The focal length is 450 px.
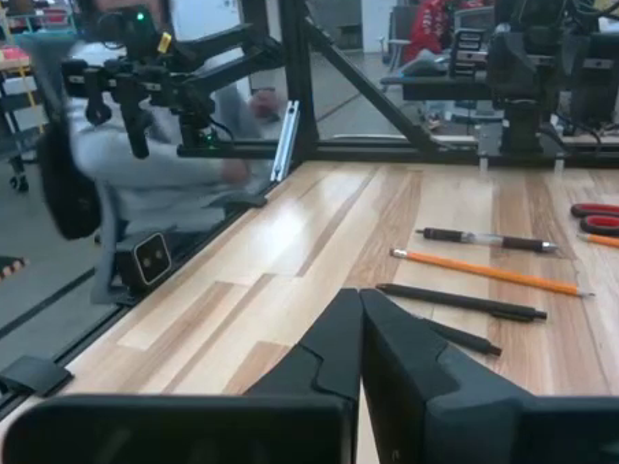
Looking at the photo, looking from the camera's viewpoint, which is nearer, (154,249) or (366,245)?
(154,249)

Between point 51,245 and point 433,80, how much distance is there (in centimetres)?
227.7

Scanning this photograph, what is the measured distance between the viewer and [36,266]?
7.497 feet

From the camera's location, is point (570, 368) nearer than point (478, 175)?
Yes

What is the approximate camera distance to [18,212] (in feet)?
9.875

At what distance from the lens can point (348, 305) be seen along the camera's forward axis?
0.093 m

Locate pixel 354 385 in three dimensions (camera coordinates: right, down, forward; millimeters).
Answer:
(6, 21, 62)

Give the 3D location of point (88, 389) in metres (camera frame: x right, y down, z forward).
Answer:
(-0.166, 0.118, 0.336)

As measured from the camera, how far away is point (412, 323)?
0.084 meters

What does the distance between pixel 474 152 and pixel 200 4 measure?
3.938m

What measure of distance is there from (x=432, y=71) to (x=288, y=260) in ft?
3.040

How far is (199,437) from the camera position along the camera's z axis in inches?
1.42

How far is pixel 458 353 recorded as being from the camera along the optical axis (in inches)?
2.78

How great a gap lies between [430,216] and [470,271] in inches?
5.28

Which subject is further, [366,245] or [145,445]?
[366,245]

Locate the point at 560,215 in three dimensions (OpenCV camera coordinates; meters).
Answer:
(0.304, -0.020, 0.530)

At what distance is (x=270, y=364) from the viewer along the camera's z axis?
13.59 inches

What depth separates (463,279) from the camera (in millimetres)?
426

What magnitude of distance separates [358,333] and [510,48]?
50.9 centimetres

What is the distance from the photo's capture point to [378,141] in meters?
0.801

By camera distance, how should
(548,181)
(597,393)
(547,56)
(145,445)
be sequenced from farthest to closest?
(548,181) > (547,56) > (597,393) > (145,445)

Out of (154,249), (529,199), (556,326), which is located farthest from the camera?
(529,199)

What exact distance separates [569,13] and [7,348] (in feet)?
6.449
